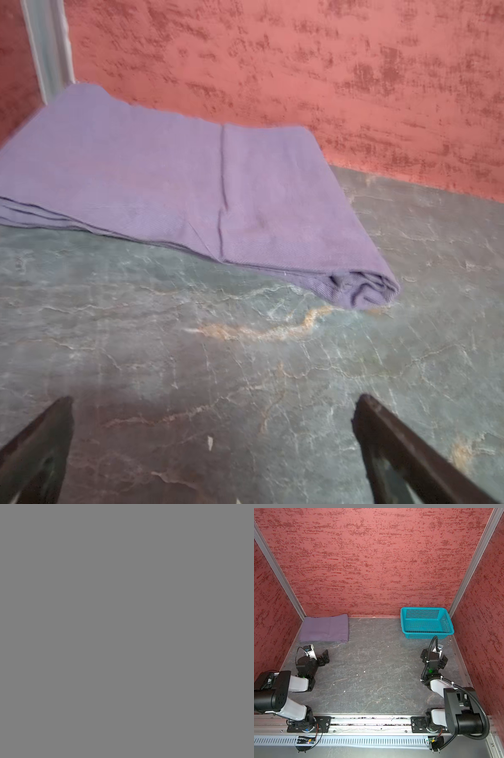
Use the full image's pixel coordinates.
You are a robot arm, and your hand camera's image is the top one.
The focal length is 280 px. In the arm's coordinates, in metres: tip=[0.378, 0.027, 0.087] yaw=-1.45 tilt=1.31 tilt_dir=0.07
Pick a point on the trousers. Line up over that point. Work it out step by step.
Trousers: pixel (163, 183)
Spot straight below the gripper: (189, 470)
Offset right in the picture ≈ -0.040 m
Offset up in the picture ≈ 0.199 m
Picture right, in the arm's axes = (cos(yaw), sin(yaw)) = (cos(-1.45), sin(-1.45)) = (0.121, -0.993)
Picture up, in the arm's axes = (-sin(yaw), cos(yaw)) = (0.993, 0.121)
Move = offset right × picture right + offset up × picture up = -0.040 × (0.121, -0.993) + 0.199 × (0.993, 0.121) = (0.193, 0.064) m
New position = tip + move = (0.378, 0.027) + (0.193, 0.064) = (0.571, 0.091) m
Distance to move = √(0.193² + 0.064²) = 0.203 m
Lined up before moving (within 0.02 m)? 0.203 ≥ 0.02, so no
